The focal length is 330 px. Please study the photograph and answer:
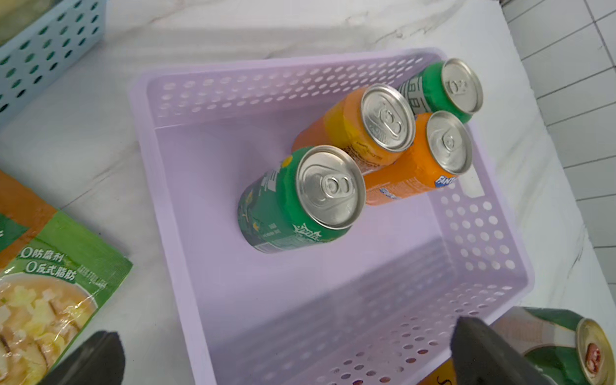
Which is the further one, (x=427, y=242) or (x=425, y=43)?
(x=425, y=43)

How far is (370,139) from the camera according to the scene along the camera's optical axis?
257 millimetres

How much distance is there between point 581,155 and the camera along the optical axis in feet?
2.121

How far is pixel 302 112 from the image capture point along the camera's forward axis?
35.9cm

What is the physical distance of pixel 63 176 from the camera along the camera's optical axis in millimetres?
235

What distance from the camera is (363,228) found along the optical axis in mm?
380

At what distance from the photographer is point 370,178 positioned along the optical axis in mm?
338

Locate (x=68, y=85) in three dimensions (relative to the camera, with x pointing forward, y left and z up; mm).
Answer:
(245, 199, 82)

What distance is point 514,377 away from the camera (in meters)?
0.080

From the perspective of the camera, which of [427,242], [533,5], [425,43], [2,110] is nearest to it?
[2,110]

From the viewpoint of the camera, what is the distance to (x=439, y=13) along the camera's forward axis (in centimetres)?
54.1

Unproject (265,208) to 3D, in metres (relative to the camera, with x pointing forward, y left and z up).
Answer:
(0.243, 0.032, -0.010)

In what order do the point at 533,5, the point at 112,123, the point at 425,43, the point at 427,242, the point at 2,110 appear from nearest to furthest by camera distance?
1. the point at 2,110
2. the point at 112,123
3. the point at 427,242
4. the point at 425,43
5. the point at 533,5

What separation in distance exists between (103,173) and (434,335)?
31.5cm

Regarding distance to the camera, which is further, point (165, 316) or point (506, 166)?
point (506, 166)

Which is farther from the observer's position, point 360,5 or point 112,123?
point 360,5

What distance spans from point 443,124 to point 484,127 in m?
0.291

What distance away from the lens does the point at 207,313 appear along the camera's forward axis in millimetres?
277

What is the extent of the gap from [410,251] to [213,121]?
0.860ft

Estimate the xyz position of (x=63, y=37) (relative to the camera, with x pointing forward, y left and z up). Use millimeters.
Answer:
(202, 170, 100)

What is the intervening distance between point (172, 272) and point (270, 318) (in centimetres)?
13.3

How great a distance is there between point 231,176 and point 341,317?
6.63 inches

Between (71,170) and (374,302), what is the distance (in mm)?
309
